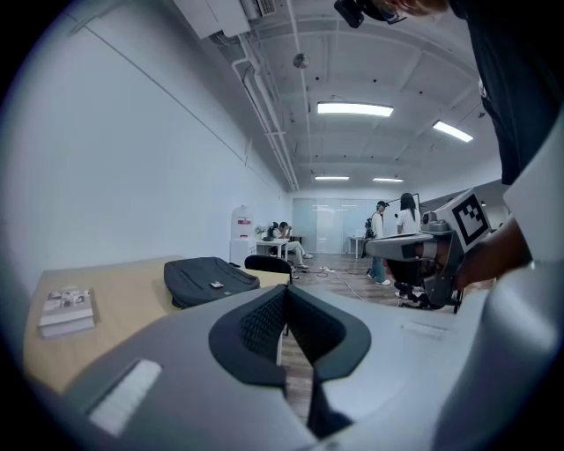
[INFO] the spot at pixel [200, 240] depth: 1.224 meters
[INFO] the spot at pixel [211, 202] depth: 1.360 meters
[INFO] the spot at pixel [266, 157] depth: 2.924 meters
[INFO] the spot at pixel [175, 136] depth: 0.819 meters
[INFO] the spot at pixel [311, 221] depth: 4.841 meters
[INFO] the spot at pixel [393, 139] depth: 2.477 meters
